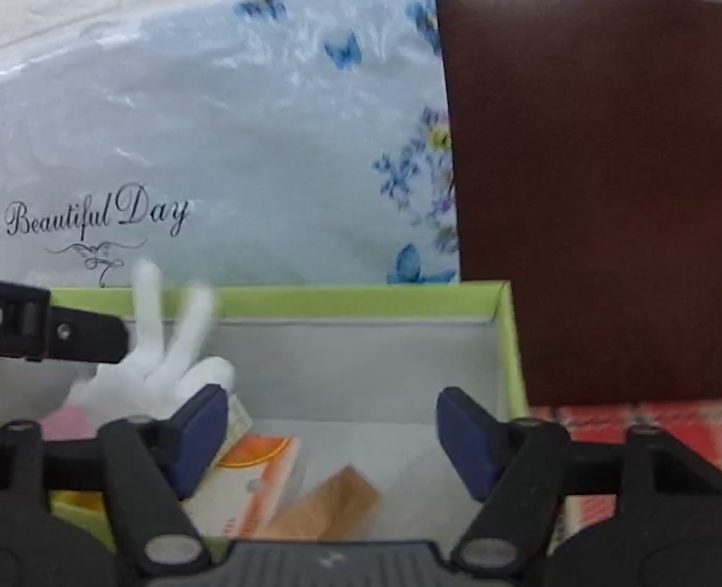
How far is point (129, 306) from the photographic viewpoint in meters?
0.293

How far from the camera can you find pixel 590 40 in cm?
23.2

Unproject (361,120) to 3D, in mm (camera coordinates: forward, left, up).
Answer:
(271, -1, 90)

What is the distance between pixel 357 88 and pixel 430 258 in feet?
0.327

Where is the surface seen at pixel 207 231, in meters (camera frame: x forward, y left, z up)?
(0.312, 0.092, 0.037)

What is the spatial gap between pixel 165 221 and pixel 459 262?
0.587 ft

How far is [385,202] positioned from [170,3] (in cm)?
18.5

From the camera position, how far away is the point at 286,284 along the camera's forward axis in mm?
314

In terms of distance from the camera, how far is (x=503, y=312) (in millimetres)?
236

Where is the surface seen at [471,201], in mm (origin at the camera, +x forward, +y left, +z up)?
(277, -59, 48)

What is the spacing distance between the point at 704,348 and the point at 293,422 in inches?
9.93

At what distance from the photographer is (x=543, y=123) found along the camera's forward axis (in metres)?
0.253

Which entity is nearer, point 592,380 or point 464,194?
point 464,194

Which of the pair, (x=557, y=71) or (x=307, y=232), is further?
(x=307, y=232)

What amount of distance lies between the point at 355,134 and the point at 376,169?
22 mm

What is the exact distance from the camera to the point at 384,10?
0.246 meters

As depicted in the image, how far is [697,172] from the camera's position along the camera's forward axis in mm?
243

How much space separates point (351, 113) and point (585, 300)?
0.164 metres

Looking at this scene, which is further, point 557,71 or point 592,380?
point 592,380

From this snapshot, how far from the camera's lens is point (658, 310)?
0.905ft

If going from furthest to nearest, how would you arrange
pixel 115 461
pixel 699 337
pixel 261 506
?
pixel 699 337
pixel 261 506
pixel 115 461

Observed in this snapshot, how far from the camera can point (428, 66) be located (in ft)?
0.833

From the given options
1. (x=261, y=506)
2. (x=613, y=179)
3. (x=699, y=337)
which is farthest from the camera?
(x=699, y=337)
